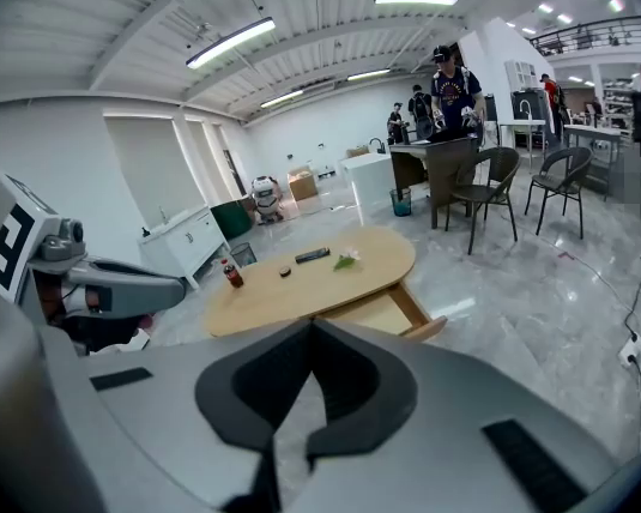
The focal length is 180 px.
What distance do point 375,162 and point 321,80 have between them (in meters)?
3.916

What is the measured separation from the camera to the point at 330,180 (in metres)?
4.969

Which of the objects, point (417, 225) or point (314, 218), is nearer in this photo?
point (417, 225)

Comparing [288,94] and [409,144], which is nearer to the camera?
[409,144]

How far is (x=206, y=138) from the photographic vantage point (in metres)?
3.283

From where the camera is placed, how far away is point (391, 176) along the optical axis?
2.289m

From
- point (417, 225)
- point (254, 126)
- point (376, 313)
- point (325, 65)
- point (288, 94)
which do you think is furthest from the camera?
point (254, 126)

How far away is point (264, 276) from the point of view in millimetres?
889

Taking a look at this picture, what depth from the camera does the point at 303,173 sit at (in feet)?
12.981

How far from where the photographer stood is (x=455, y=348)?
0.726 meters

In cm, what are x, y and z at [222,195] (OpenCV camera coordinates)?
(-226.6, -134.5, 367.7)

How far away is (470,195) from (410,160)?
109.1 cm

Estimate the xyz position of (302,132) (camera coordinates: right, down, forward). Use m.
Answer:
(-0.541, -3.768, 4.722)

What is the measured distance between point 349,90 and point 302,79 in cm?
159.2

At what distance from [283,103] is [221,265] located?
5.068 meters

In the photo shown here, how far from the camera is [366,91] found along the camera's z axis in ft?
12.931

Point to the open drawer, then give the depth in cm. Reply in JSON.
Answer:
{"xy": [385, 313], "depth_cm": 60.8}

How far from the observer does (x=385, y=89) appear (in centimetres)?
384.7
